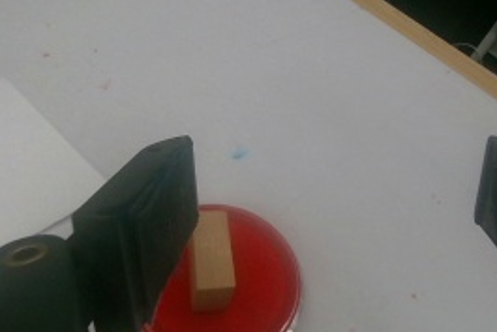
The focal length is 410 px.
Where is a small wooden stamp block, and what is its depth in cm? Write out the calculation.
Pixel: (212, 261)
Endpoints: (208, 206), (214, 309)
Size in pixels = √((214 - 208)² + (309 - 206)²) = 103 px
True size ≈ 4.2 cm
Distance = focal length × true size / size in pixels = 410 × 4.2 / 103 = 16.7 cm
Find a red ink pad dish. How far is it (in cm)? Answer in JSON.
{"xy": [259, 299], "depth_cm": 18.0}
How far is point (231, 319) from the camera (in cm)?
17.0
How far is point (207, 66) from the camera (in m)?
0.30
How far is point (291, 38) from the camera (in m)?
0.36
